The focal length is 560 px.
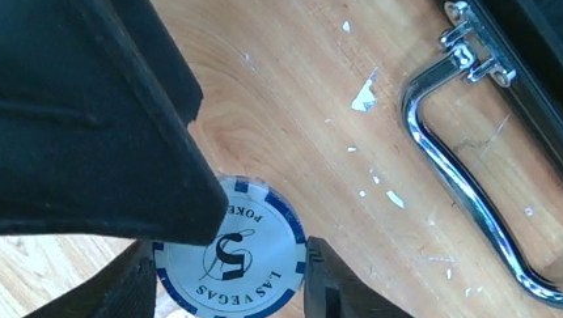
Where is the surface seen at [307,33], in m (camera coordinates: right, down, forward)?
(0.010, -0.049, 0.221)

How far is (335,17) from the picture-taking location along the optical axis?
0.221 m

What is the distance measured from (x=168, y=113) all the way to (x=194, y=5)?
0.126 meters

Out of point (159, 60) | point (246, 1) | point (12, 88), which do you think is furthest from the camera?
point (246, 1)

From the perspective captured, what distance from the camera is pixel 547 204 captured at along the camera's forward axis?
22.9 centimetres

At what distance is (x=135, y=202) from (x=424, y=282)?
0.155 m

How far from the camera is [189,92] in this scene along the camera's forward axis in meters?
0.165

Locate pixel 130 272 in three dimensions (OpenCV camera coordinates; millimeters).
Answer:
(-31, 24, 114)

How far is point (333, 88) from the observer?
0.730 feet

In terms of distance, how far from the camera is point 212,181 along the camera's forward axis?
4.52 inches

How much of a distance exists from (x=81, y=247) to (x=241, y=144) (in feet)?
0.253

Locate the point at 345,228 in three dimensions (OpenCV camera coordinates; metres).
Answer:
(0.025, 0.028, 0.227)

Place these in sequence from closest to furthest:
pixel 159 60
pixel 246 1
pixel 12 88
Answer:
pixel 12 88, pixel 159 60, pixel 246 1

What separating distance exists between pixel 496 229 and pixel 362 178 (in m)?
0.055

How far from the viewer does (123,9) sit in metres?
0.145

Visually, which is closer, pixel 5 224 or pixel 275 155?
pixel 5 224

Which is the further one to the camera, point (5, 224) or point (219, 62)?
point (219, 62)

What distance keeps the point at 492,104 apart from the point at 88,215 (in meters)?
0.172

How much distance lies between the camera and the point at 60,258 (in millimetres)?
223

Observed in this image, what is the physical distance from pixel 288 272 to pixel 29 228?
2.69 inches

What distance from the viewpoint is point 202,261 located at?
0.144 meters

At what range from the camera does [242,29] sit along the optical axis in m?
0.220

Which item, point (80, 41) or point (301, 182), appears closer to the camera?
point (80, 41)
